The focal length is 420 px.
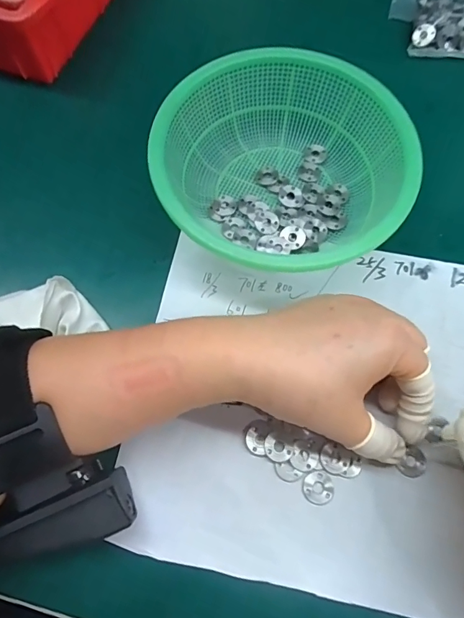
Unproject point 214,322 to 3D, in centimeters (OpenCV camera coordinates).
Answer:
(-0.9, 0.6, 20.7)

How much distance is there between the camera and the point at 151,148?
0.257 meters

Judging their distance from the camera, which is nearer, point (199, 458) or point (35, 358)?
point (35, 358)

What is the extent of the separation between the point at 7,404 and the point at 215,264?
15.3 centimetres

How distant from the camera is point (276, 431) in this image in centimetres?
24.5

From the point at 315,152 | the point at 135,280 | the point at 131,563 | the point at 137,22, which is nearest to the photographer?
the point at 131,563

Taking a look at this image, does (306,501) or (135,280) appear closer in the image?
(306,501)

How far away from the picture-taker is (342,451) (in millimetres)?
242

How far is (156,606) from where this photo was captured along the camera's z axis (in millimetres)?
219

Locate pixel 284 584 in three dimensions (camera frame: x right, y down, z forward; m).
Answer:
(0.027, 0.144, 0.220)

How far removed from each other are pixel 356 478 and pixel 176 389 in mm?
123

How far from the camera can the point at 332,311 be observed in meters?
0.213

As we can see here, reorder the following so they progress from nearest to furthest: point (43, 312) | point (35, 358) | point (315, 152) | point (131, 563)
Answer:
point (35, 358) < point (131, 563) < point (43, 312) < point (315, 152)

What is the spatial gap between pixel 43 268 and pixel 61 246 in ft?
0.063

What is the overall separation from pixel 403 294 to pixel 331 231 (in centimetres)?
6.4

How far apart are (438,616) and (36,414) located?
21.8 cm

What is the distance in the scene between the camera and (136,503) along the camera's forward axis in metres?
0.229

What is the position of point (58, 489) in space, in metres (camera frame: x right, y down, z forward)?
(-0.083, 0.087, 0.202)

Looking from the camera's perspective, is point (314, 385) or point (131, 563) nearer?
point (314, 385)

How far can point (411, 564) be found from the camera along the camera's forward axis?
0.222 metres

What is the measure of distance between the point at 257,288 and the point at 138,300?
3.09 inches

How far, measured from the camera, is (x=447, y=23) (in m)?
0.345

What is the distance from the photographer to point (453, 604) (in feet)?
0.692
